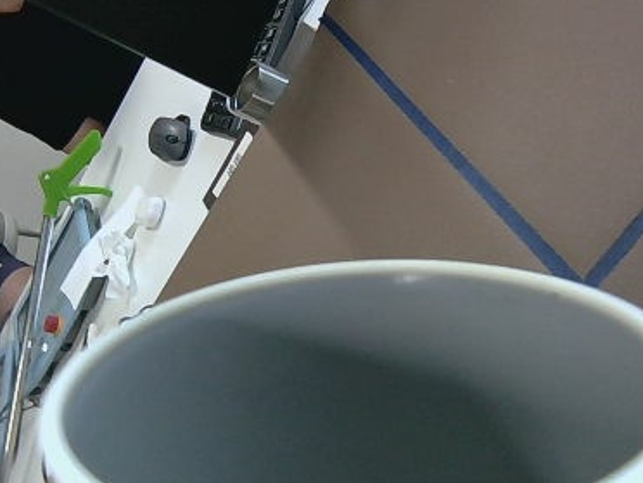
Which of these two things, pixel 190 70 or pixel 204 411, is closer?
pixel 204 411

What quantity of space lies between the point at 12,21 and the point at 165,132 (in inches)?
18.84

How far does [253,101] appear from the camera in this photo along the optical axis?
766 millimetres

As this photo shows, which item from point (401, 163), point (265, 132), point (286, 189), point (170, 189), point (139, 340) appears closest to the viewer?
point (139, 340)

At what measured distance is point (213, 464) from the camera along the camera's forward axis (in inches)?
5.47

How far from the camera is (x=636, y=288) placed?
1.298ft

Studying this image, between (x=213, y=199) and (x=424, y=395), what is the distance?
730 mm

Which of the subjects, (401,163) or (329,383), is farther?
(401,163)

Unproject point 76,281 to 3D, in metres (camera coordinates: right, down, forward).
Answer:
(-0.382, 0.062, 1.242)

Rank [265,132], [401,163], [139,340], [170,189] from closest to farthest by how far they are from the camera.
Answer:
[139,340] < [401,163] < [265,132] < [170,189]

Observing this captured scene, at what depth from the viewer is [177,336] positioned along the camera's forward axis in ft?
0.46

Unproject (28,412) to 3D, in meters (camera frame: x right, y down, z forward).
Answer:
(-0.489, 0.286, 1.328)

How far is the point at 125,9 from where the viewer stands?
2.219 ft

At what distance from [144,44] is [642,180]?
44.7 cm

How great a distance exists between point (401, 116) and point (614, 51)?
0.573ft

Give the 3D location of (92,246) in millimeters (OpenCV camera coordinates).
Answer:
(-355, 8, 1235)

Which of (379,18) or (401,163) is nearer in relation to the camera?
(401,163)

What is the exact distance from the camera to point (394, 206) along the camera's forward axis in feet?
1.86

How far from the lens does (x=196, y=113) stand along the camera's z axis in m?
1.15

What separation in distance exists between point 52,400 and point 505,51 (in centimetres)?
45.8

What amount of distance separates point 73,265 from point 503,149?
952 mm

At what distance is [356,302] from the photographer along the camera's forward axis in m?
0.15

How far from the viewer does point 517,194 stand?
0.48m
